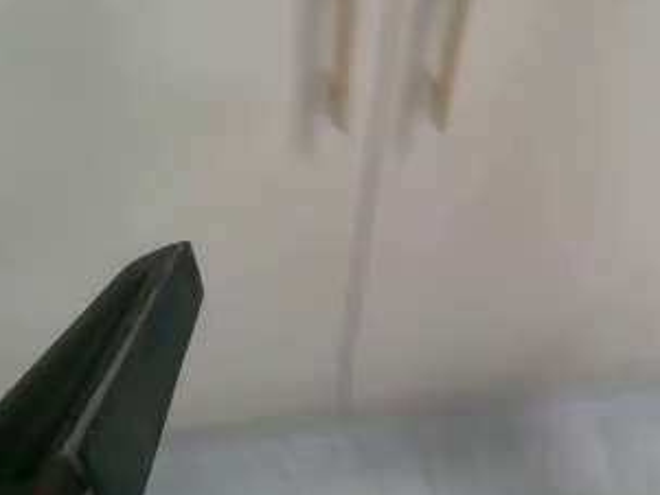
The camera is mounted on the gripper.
**Question:** Camera-to-point at x=264, y=7 range?
**Answer:** 47.7 centimetres

**Question:** What depth does the camera see the point at x=345, y=463 at?
**Answer:** 92.2 centimetres

**Question:** How far would I have to move to get from the point at x=345, y=463 to the point at x=264, y=7 in a straight line?
**Answer:** 62.3 centimetres

